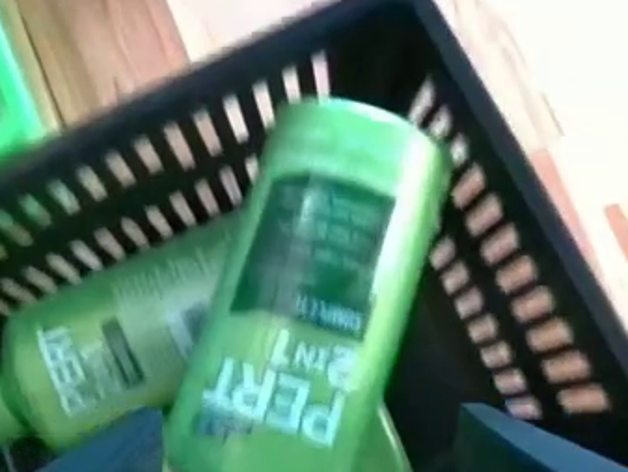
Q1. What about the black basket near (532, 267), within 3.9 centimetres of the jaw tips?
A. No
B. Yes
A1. A.

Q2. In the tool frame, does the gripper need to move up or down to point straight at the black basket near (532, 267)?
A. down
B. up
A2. B.

